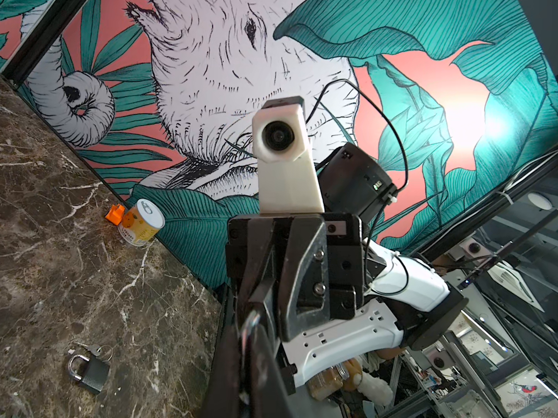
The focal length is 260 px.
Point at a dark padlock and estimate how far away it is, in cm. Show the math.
Pixel: (92, 380)
Edges: (69, 360), (105, 381)
Size in the image = √((105 − 69)² + (381 − 360)²) = 42 px
Actual size ≈ 5.1 cm
Distance = focal length × actual size / size in the image = 260 × 5.1 / 42 = 31.6 cm
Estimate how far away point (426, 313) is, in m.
0.391
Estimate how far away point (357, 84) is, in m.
0.614
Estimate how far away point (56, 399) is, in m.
0.289
